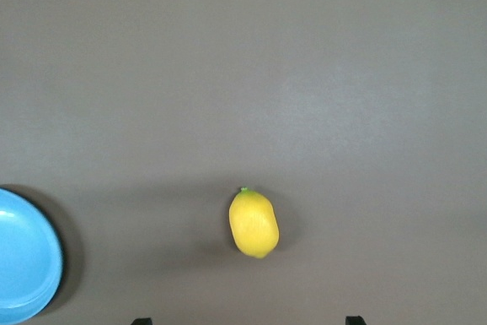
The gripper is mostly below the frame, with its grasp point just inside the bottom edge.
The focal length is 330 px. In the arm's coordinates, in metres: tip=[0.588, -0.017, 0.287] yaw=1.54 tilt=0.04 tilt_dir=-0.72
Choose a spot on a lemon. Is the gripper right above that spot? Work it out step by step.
Lemon: at (251, 217)
Spot straight below the gripper: (265, 221)
Gap right in the picture: about -0.017 m
Gap up in the picture: about 0.006 m
Picture right, in the arm's axes = (cos(yaw), sin(yaw)) = (cos(1.54), sin(1.54)) = (0.031, 1.000)
Picture up, in the arm's axes = (-sin(yaw), cos(yaw)) = (-1.000, 0.031)
Move = gap right * picture right + gap up * picture up = -0.017 * (0.031, 1.000) + 0.006 * (-1.000, 0.031) = (-0.007, -0.017) m
Goal = tip + move = (0.588, -0.017) + (-0.007, -0.017) = (0.581, -0.034) m
Length of the move = sqrt((-0.007)^2 + (-0.017)^2) = 0.018 m
Lined up (within 0.02 m)? 0.018 < 0.02, so yes
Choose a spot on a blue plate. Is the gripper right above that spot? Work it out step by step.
Blue plate: at (30, 247)
Spot straight below the gripper: (265, 221)
Gap right in the picture: about -0.335 m
Gap up in the picture: about -0.042 m
Picture right, in the arm's axes = (cos(yaw), sin(yaw)) = (cos(1.54), sin(1.54)) = (0.031, 1.000)
Picture up, in the arm's axes = (-sin(yaw), cos(yaw)) = (-1.000, 0.031)
Move = gap right * picture right + gap up * picture up = -0.335 * (0.031, 1.000) + (-0.042) * (-1.000, 0.031) = (0.032, -0.336) m
Goal = tip + move = (0.588, -0.017) + (0.032, -0.336) = (0.620, -0.353) m
Length of the move = sqrt(0.032^2 + (-0.336)^2) = 0.338 m
Lined up (within 0.02 m)? 0.338 >= 0.02, so no
